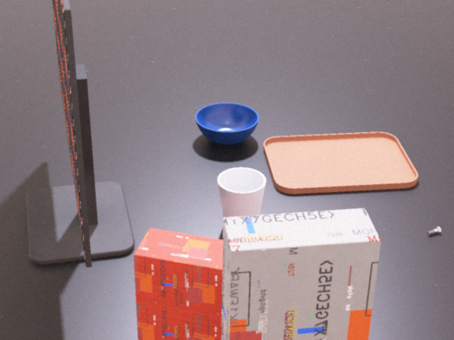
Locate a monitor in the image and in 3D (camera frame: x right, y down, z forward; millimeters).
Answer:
[59,202], at (-292, 56, 1530)

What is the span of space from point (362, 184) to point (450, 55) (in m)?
0.691

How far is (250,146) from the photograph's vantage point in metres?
1.730

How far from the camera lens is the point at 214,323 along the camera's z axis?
1082 mm

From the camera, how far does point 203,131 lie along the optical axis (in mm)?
1705

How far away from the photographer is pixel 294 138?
1.747 m

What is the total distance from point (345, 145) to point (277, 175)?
0.601 ft

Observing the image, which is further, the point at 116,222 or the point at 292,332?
the point at 116,222

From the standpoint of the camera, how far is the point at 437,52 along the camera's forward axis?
7.058 feet

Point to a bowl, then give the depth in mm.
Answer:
[226, 122], 1790 mm

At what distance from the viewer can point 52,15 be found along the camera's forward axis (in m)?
2.325

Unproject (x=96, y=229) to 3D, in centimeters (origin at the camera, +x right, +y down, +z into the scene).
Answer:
(-21.8, 9.9, 146.1)

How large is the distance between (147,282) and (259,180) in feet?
1.435

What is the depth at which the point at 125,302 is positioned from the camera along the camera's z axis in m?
1.315

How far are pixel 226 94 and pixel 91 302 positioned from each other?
745 mm

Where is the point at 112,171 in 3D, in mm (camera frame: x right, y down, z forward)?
(-215, 2, 1643)

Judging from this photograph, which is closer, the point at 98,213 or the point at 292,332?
the point at 292,332

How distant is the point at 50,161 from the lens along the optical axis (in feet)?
5.476
